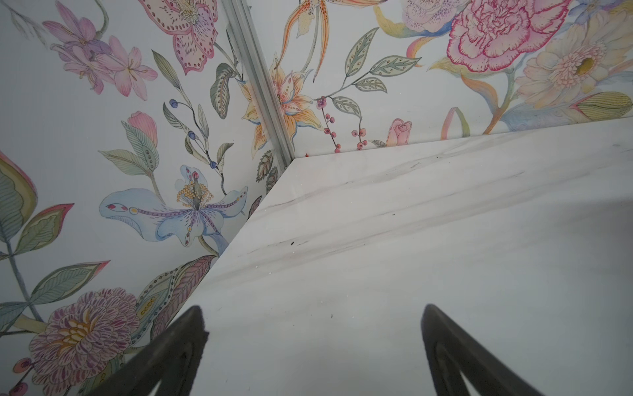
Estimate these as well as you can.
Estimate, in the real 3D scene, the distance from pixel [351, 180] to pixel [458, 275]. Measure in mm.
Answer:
219 millimetres.
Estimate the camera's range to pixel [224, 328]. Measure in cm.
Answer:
22.8 centimetres.
